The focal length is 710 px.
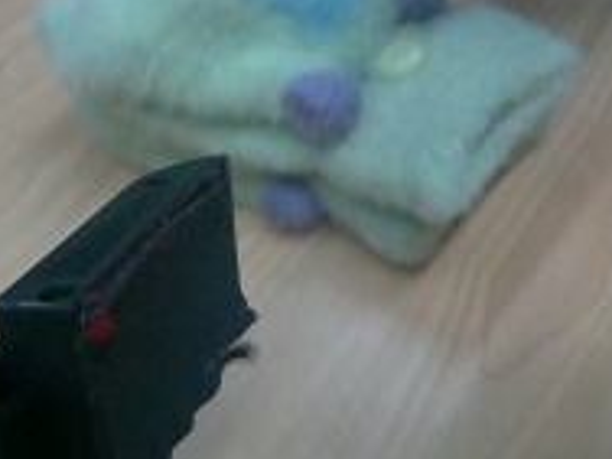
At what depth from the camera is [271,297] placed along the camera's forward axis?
0.540ft

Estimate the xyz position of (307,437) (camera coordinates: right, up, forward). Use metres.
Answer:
(0.001, -0.040, 0.142)

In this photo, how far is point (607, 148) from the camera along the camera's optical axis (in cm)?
17.4

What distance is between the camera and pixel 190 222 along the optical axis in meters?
0.088

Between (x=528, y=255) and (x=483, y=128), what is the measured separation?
0.034 metres

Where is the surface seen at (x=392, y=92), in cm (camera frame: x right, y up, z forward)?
(1.9, 2.9, 15.0)

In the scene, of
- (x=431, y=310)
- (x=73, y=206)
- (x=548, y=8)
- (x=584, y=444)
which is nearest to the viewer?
(x=584, y=444)

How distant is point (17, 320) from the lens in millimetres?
71

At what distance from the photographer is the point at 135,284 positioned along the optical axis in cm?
7.8

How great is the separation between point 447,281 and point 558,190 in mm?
39

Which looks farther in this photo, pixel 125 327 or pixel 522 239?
pixel 522 239

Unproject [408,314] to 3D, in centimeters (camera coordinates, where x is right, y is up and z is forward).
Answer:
(2.3, -1.8, 15.5)

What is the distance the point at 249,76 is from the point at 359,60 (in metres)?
0.024

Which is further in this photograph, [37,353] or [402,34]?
[402,34]

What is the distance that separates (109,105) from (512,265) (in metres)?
0.099

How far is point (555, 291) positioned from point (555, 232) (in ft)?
0.055

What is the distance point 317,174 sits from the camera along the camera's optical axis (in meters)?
0.161

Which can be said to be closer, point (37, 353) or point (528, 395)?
point (37, 353)

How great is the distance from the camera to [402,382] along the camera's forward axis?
0.145 metres

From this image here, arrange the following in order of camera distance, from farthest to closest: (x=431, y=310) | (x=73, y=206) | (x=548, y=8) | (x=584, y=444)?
(x=548, y=8) > (x=73, y=206) > (x=431, y=310) > (x=584, y=444)

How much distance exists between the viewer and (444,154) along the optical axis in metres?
0.143

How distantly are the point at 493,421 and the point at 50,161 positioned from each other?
13.7cm

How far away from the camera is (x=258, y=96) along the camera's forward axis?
0.154 meters
